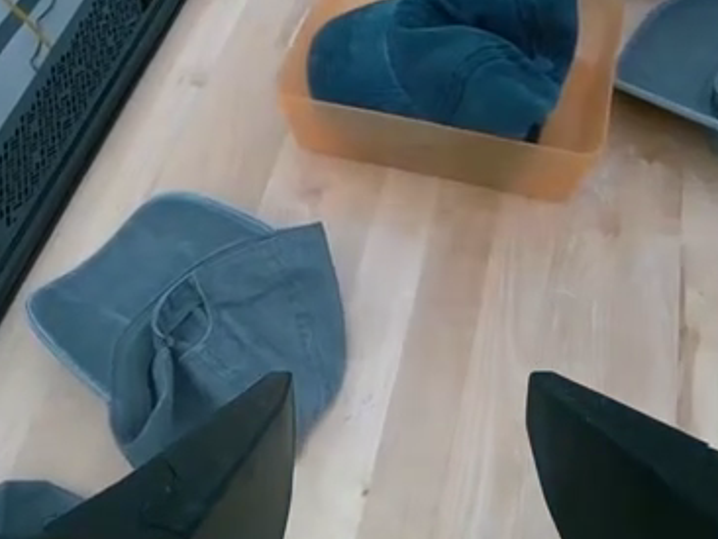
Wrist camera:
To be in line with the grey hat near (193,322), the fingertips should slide 11.9 cm to the left.
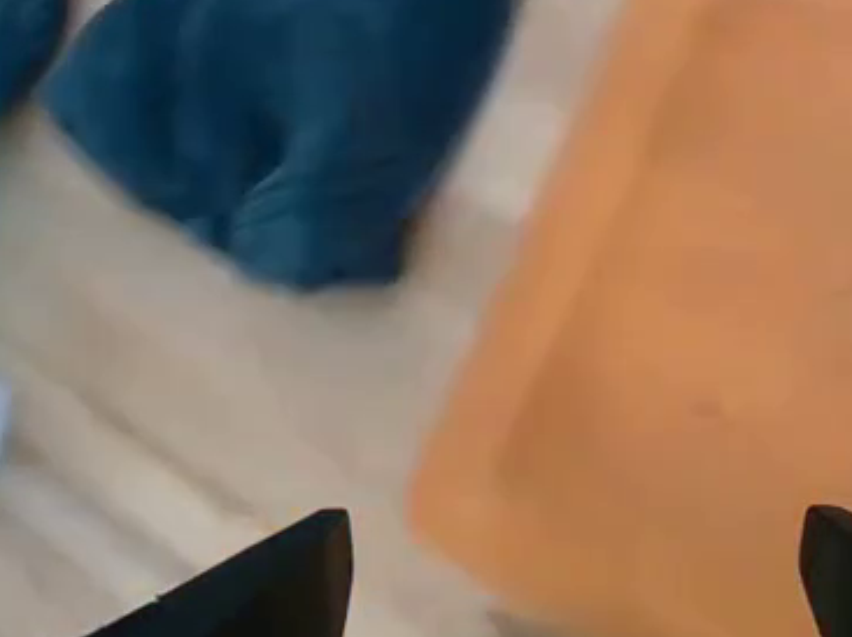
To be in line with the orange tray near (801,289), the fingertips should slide 10.5 cm to the right.
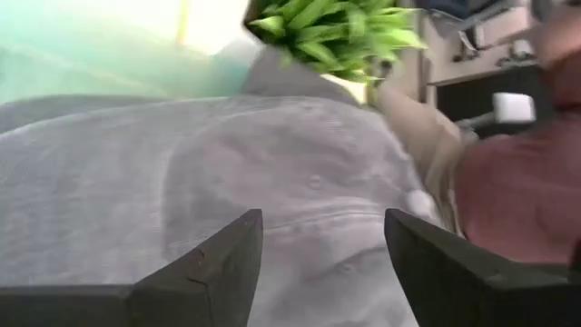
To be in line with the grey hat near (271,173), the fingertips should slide 2.1 cm to the left.
